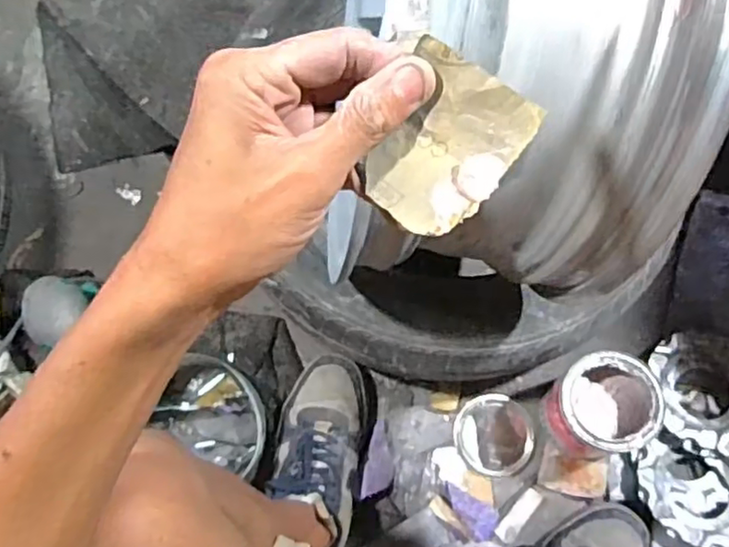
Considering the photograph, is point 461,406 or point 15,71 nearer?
point 461,406

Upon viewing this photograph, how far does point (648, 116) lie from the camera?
0.40 meters

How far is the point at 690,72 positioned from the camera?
38.6cm

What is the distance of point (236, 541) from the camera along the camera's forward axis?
37.1cm

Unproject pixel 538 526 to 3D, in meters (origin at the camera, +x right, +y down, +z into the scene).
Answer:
(0.211, 0.306, 0.779)

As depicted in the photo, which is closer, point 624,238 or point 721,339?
point 624,238

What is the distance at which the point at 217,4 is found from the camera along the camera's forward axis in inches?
37.16

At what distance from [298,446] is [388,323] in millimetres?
189

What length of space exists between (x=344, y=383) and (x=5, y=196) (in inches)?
20.07

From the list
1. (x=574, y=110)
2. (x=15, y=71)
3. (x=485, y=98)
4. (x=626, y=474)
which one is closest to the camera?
(x=485, y=98)

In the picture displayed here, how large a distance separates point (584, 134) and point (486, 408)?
454 millimetres

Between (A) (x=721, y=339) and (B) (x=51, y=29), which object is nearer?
(A) (x=721, y=339)

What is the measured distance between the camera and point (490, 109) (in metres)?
0.24

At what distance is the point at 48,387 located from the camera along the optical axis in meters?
0.24

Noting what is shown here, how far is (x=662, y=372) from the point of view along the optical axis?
0.77m

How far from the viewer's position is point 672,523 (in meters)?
0.71

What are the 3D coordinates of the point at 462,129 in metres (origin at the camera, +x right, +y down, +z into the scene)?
(0.038, -0.056, 0.251)

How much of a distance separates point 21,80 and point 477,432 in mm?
791

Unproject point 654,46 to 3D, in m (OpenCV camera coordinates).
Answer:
(0.170, -0.133, 0.379)

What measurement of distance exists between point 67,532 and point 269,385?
53.3 cm

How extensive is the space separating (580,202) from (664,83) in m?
0.09

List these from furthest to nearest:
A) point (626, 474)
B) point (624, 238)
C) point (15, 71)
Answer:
1. point (15, 71)
2. point (626, 474)
3. point (624, 238)

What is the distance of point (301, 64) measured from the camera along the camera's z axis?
0.24 m
